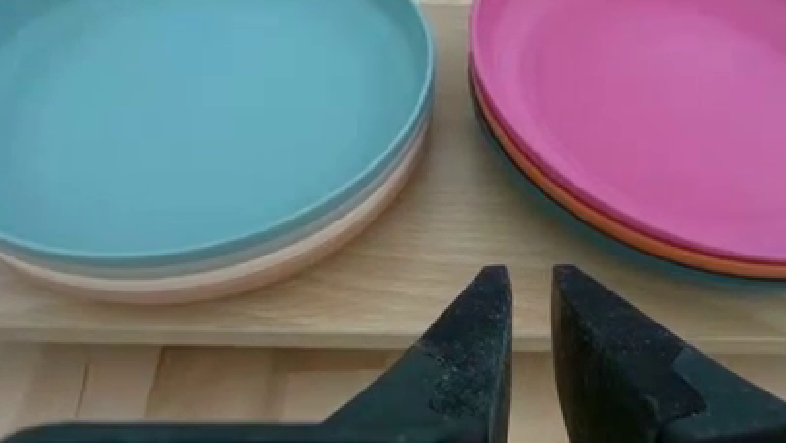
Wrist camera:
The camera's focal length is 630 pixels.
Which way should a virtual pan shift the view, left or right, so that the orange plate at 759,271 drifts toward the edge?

Left

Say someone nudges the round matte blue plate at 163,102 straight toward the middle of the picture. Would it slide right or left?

Right

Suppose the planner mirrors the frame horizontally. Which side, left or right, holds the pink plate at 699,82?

Left

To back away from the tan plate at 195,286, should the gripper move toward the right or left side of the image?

Right

